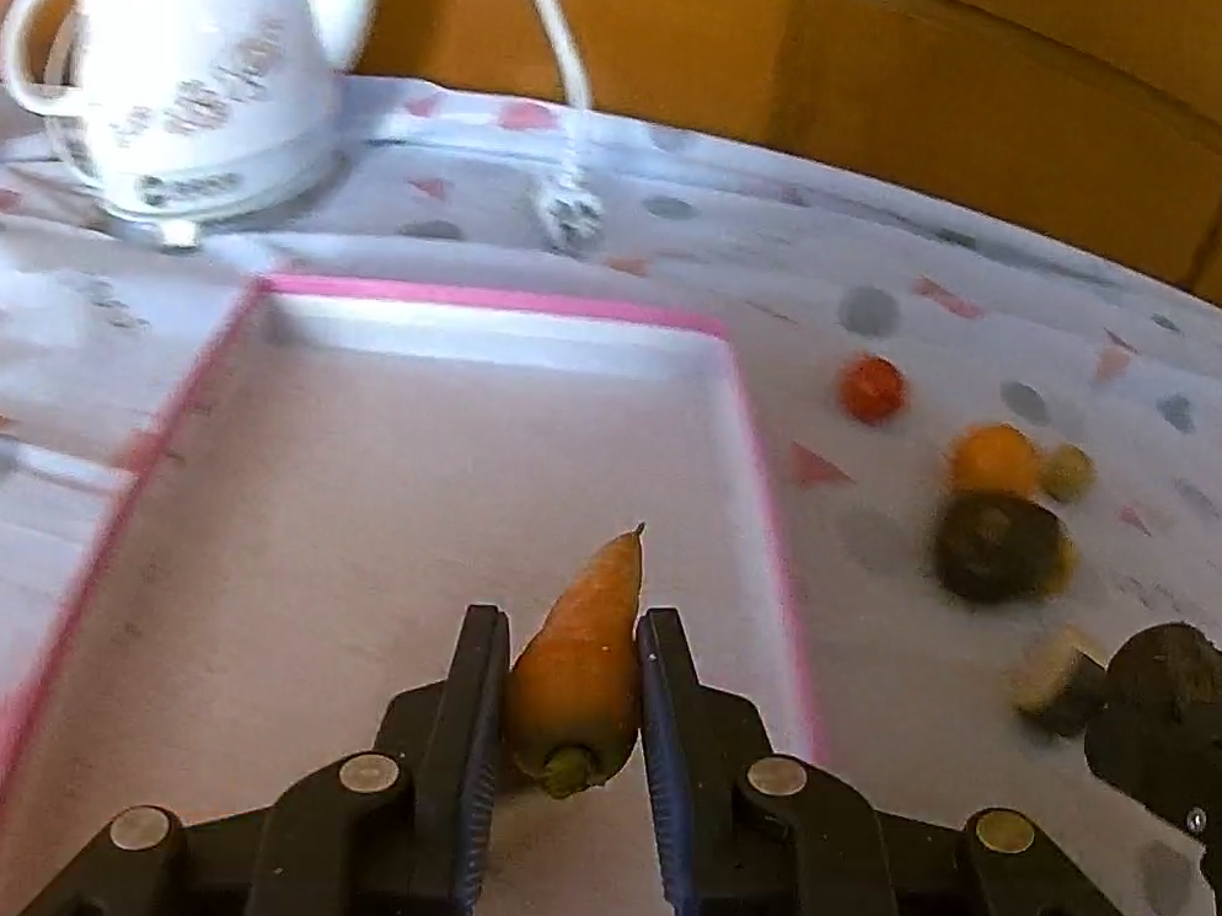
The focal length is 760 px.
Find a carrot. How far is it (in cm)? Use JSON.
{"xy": [575, 679], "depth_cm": 10.9}
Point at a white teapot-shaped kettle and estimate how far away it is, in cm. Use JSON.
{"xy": [214, 46], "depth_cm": 29.7}
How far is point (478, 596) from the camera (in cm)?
21.6
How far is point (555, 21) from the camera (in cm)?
33.2
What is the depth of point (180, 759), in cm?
16.2
